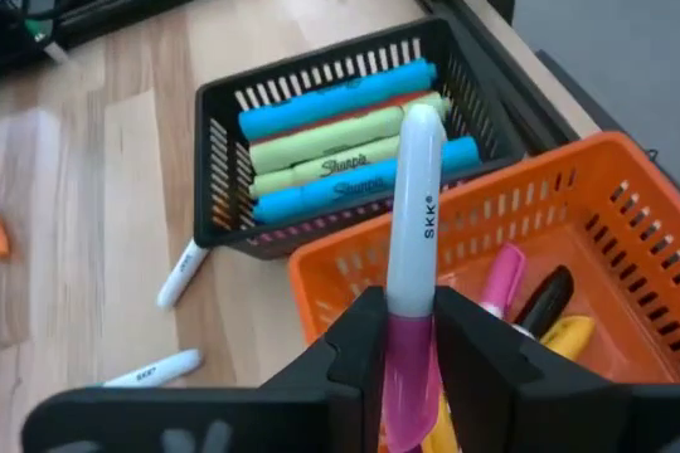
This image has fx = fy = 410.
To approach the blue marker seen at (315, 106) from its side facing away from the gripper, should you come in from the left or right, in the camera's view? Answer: left
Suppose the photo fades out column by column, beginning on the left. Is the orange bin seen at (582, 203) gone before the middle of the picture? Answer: no
